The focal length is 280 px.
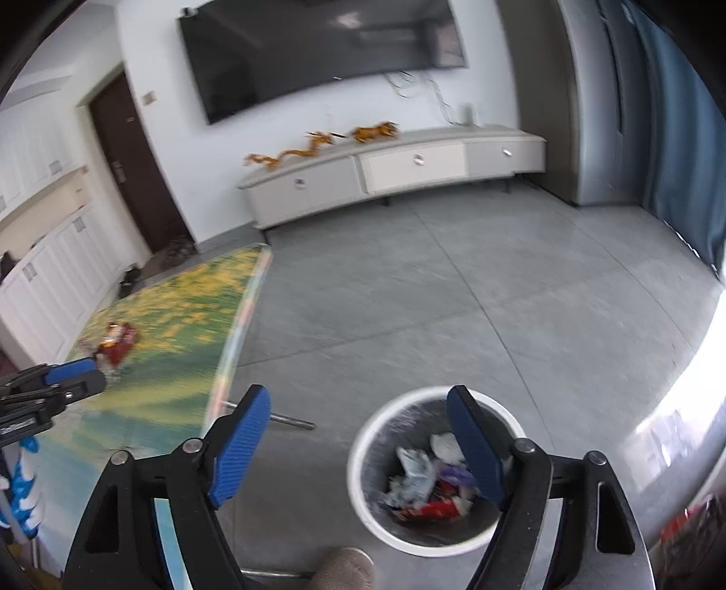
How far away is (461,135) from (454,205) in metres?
0.426

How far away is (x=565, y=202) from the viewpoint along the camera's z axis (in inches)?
50.42

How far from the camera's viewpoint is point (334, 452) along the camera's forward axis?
62.3 cm

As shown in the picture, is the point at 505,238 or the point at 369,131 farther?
the point at 369,131

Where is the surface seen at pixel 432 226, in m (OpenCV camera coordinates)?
(0.369, -0.448, 1.308)

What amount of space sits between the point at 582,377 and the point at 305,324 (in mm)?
923

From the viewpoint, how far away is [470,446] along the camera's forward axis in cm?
8.6

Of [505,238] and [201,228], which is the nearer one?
[505,238]

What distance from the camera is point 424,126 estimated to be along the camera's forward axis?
55.33 inches

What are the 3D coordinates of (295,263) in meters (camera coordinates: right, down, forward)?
(-0.304, -0.257, 1.324)

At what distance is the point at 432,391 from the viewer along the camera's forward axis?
402 millimetres

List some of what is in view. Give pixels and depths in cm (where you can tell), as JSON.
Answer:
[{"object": "grey tiled floor", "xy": [453, 295], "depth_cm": 92.7}, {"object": "snack bag", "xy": [115, 345]}, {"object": "white-rimmed waste bin", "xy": [363, 453], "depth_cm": 36.3}]

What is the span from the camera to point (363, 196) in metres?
1.422

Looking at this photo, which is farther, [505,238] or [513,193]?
[513,193]

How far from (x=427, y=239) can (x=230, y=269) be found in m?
1.001

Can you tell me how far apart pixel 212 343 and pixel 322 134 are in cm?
147.3

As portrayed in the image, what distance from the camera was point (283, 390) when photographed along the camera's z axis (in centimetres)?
79.4

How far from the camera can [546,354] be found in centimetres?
66.6
